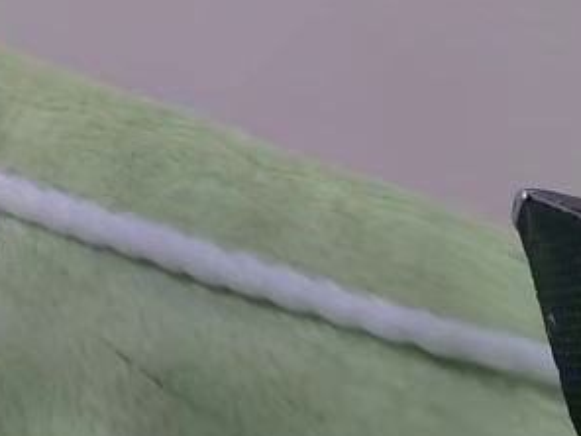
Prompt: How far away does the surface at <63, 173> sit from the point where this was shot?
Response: around 18.9 cm

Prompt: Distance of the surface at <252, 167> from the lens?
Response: around 19.7 cm

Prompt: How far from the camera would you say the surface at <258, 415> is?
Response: around 14.3 cm

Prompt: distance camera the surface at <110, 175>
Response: around 19.0 cm

